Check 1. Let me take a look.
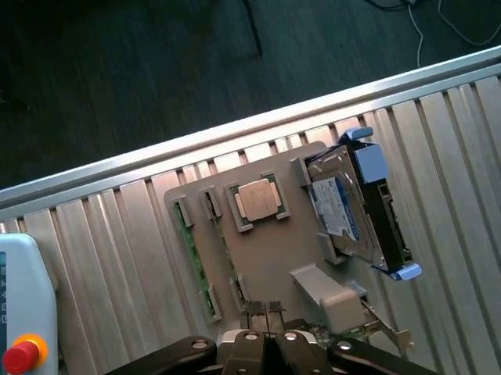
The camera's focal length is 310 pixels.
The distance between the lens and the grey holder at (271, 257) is 37 cm.
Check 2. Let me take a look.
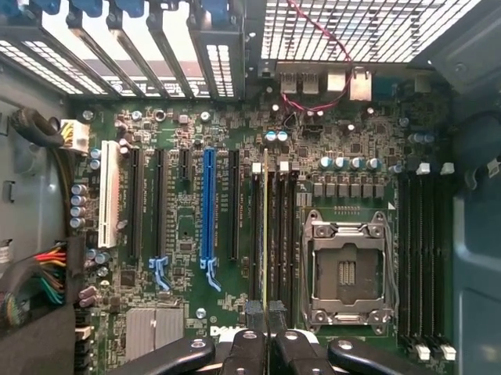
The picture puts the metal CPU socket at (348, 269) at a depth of 26 cm.
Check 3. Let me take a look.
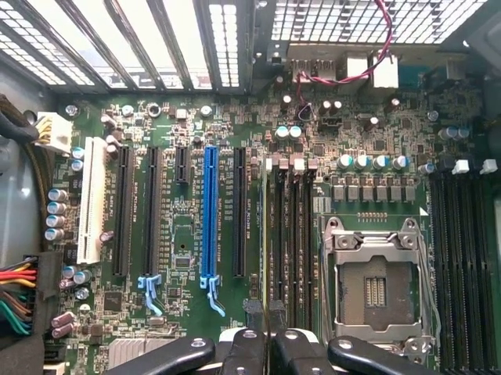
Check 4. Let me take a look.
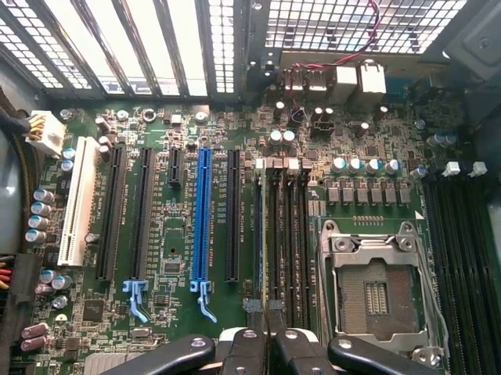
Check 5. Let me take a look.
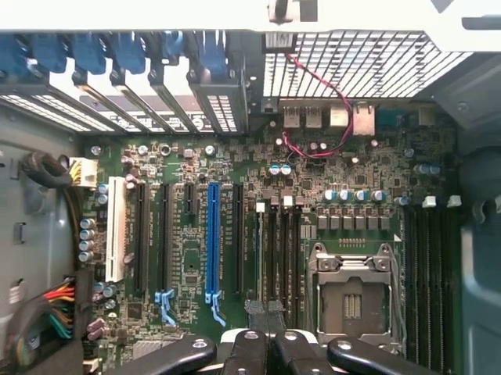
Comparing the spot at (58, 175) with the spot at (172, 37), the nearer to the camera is the spot at (172, 37).
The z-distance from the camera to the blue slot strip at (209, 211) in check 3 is 22 cm.
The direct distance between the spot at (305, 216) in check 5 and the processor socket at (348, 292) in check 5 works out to 7 cm.
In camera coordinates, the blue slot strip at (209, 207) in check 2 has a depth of 25 cm.
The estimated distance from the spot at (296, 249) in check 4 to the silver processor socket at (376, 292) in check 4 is 6 cm.
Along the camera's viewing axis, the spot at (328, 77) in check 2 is 24 cm out.
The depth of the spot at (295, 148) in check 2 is 26 cm.
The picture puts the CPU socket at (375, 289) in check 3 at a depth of 22 cm.
